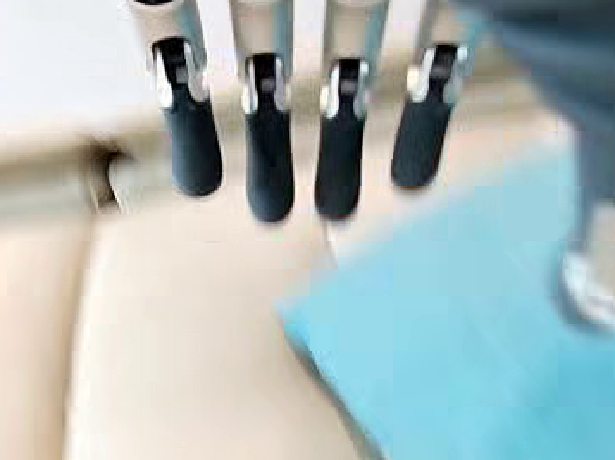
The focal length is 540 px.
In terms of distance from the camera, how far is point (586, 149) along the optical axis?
0.078m

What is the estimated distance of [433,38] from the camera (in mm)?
135

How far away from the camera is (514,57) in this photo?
6.9 cm

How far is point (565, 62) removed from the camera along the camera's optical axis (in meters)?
0.064

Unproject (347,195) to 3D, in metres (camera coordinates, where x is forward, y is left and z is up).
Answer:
(0.163, -0.012, 0.011)

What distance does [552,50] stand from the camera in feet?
0.209

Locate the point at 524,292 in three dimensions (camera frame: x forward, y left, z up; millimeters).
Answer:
(288, -118, -34)

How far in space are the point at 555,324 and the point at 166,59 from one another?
0.751ft

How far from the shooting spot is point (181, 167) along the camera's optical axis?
157 mm

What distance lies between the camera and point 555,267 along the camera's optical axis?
0.957 feet

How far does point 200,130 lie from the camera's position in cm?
14.2

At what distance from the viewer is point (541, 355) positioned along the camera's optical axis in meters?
0.262

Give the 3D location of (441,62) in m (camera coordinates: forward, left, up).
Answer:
(0.134, -0.035, 0.043)
